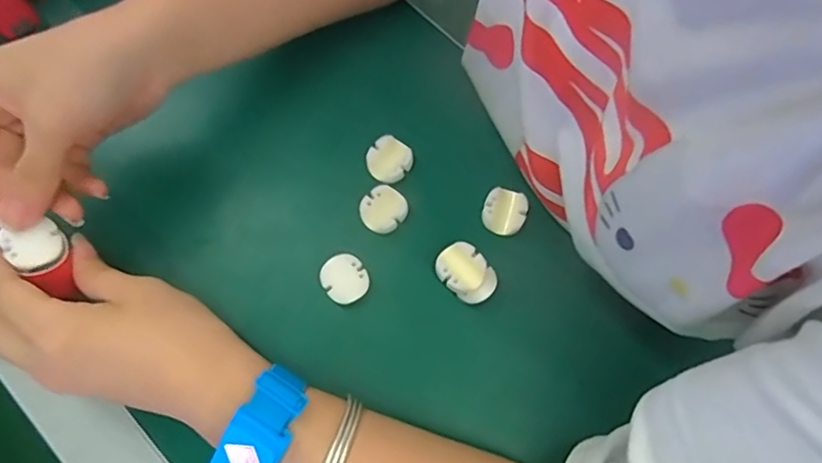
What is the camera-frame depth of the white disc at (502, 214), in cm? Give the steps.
Edges: (511, 190), (498, 235)
Real span across the view ≈ 2.8 cm
Apparent span = √((511 - 498)² + (235 - 190)²) = 47 px
Focal length ≈ 580 px
Depth = focal length × real span / apparent span = 580 × 2.8 / 47 = 34.6 cm
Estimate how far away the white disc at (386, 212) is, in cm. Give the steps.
Edges: (365, 226), (399, 192)
Real span across the view ≈ 2.9 cm
Apparent span = √((399 - 365)² + (226 - 192)²) = 48 px
Depth = focal length × real span / apparent span = 580 × 2.9 / 48 = 35.0 cm
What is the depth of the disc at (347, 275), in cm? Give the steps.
Edges: (331, 257), (358, 300)
Real span across the view ≈ 2.9 cm
Apparent span = √((358 - 331)² + (300 - 257)²) = 51 px
Depth = focal length × real span / apparent span = 580 × 2.9 / 51 = 33.0 cm
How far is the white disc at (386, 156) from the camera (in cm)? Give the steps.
Edges: (404, 143), (373, 177)
Real span across the view ≈ 2.8 cm
Apparent span = √((404 - 373)² + (177 - 143)²) = 46 px
Depth = focal length × real span / apparent span = 580 × 2.8 / 46 = 35.3 cm
